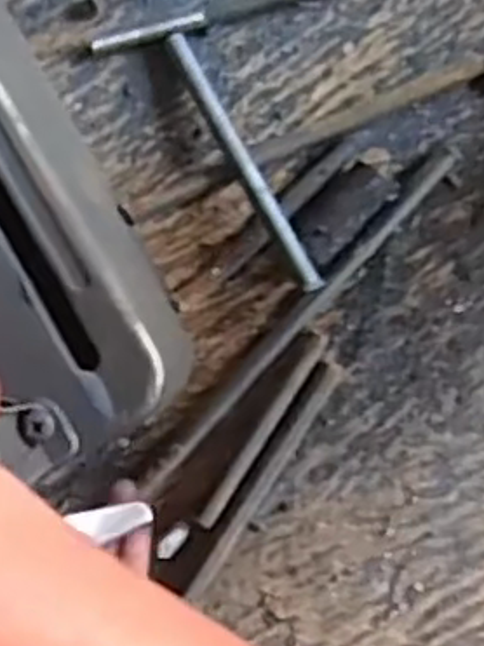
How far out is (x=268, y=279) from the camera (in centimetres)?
56.2

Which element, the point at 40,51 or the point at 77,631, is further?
the point at 40,51

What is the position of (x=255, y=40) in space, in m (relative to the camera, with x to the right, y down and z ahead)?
(0.007, -0.149, 0.550)

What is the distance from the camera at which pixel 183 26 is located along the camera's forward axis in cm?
54.3

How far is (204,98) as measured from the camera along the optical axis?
540 millimetres

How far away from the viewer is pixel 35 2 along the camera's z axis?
1.844 ft

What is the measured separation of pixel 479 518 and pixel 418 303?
0.114m

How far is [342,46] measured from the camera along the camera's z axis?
1.797 feet

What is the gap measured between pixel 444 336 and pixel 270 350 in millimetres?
90

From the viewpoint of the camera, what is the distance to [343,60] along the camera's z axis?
0.548 metres

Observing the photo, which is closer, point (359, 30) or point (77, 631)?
point (77, 631)

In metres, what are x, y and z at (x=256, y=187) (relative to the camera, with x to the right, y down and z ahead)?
(0.008, -0.069, 0.538)

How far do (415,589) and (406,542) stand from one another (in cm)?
2.5

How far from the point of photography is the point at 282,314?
0.560 m

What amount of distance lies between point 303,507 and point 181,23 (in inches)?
10.39

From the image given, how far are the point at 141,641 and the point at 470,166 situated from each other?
0.382 meters

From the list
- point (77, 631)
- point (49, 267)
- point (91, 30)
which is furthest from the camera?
point (91, 30)

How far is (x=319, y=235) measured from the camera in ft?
1.758

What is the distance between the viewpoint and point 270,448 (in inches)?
22.35

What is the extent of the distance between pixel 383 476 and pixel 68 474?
6.63 inches

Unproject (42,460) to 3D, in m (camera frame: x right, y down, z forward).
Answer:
(-0.095, 0.065, 0.508)

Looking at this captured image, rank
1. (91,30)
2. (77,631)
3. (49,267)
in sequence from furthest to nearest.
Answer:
(91,30) → (49,267) → (77,631)

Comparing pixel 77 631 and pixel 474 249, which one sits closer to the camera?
pixel 77 631
